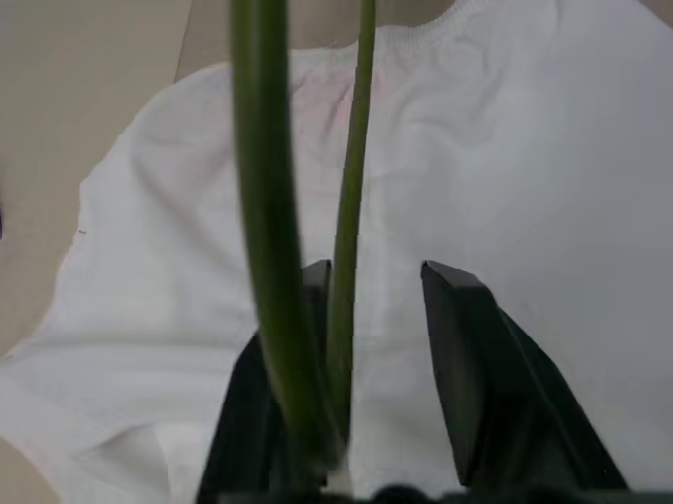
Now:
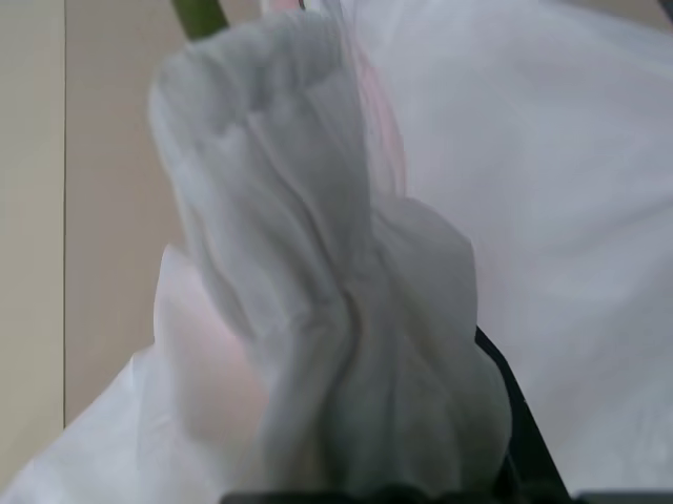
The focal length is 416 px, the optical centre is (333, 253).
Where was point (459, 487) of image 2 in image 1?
on the gripper
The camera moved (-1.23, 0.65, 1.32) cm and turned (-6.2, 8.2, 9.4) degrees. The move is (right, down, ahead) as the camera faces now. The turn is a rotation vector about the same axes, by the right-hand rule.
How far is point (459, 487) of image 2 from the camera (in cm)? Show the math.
Same point in image 1: it moves with the camera, so can't triangulate
Estimated depth ≈ 5.8 cm
